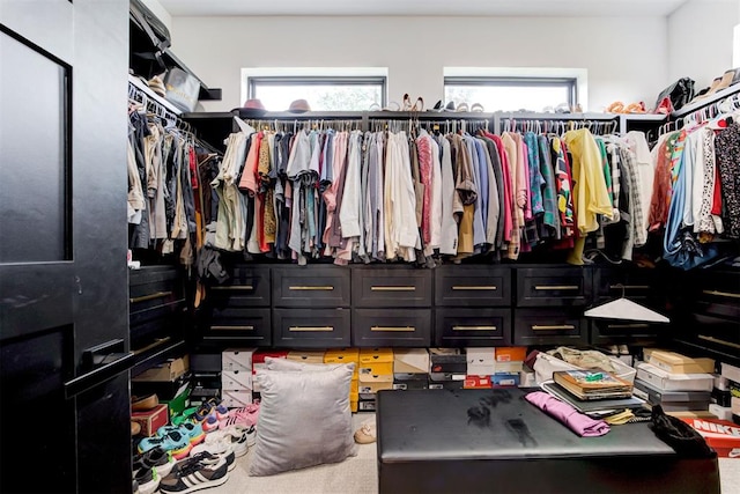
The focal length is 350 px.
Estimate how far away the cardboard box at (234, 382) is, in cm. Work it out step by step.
Endpoints: (221, 380), (252, 380)
Real size: about 19.7 cm
Apparent size = 252 - 221 = 31 px
Depth = focal length * real size / apparent size = 350 * 19.7 / 31 = 222.4 cm
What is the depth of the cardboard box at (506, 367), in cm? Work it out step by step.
Endpoints: (494, 367), (522, 367)
Real size: about 18.1 cm
Apparent size = 522 - 494 = 28 px
Depth = focal length * real size / apparent size = 350 * 18.1 / 28 = 226.3 cm
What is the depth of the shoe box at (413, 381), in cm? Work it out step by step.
Endpoints: (393, 381), (429, 381)
Real size: about 22.8 cm
Apparent size = 429 - 393 = 36 px
Depth = focal length * real size / apparent size = 350 * 22.8 / 36 = 221.7 cm
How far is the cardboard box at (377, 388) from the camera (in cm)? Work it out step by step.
Endpoints: (358, 387), (392, 388)
Real size: about 21.4 cm
Apparent size = sqrt((392 - 358)^2 + (388 - 387)^2) = 34 px
Depth = focal length * real size / apparent size = 350 * 21.4 / 34 = 220.3 cm
